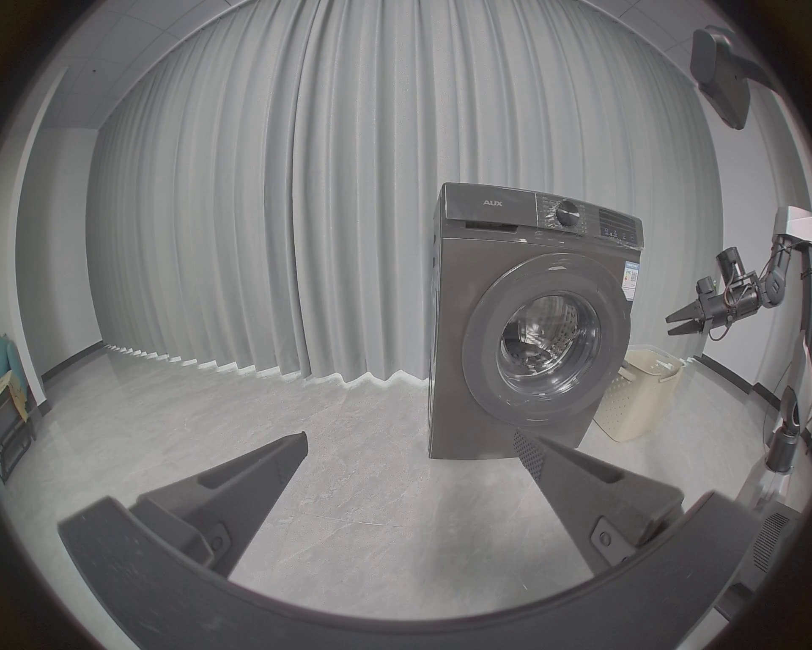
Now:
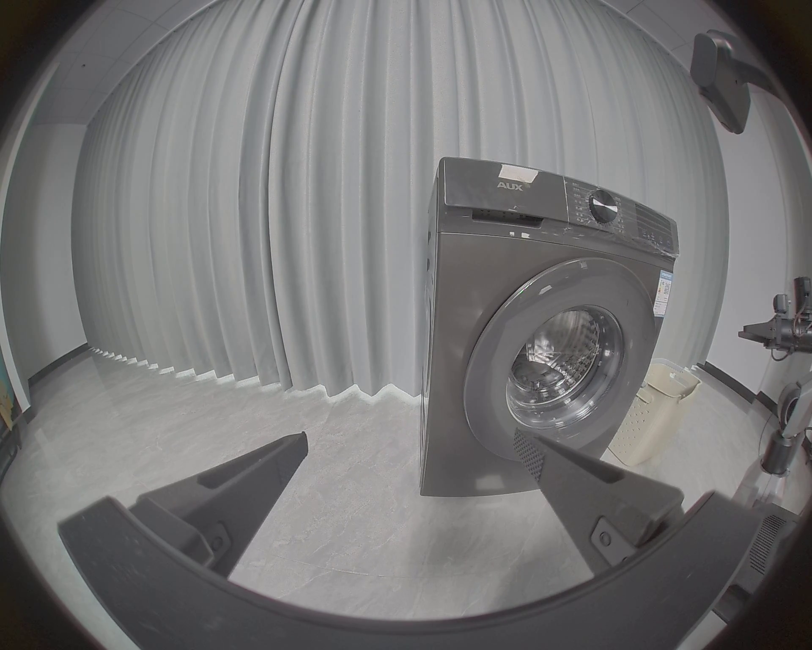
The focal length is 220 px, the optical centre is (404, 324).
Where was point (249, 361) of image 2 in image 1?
[270, 353]
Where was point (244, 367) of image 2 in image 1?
[265, 358]
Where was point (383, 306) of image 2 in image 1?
[395, 299]
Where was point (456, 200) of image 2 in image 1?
[454, 215]
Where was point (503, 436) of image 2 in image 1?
[497, 399]
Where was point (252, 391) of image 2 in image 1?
[274, 379]
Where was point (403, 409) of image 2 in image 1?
[412, 391]
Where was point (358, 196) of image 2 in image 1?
[372, 204]
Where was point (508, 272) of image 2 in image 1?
[492, 266]
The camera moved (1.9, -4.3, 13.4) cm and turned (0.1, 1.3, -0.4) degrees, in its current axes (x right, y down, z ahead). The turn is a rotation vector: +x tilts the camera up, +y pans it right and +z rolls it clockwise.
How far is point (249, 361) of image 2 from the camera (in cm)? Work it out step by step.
Match in image 1: (270, 353)
Lens distortion: too large to triangulate
Depth ~ 103.2 cm
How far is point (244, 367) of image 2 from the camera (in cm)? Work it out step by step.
Match in image 1: (265, 358)
Lens distortion: too large to triangulate
Depth ~ 102.6 cm
